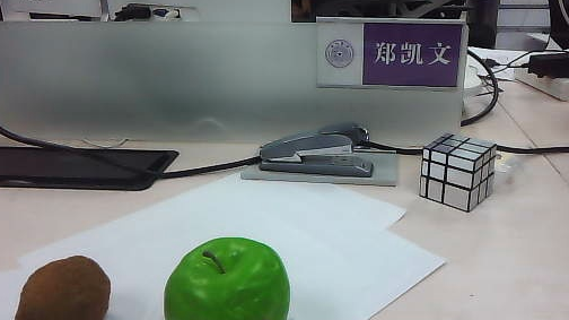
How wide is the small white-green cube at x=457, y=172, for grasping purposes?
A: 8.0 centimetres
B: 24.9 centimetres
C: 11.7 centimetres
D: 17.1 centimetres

A

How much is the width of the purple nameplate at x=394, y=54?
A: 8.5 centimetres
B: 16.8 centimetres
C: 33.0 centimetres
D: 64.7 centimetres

A

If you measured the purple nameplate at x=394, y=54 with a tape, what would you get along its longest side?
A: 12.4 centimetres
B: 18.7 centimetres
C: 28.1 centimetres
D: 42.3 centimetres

B

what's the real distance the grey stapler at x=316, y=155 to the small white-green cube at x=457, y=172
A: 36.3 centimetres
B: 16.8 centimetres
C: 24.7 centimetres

B

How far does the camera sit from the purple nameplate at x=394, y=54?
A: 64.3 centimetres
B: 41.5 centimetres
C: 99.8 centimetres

A

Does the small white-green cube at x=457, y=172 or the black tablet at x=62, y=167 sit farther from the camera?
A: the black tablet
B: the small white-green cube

A

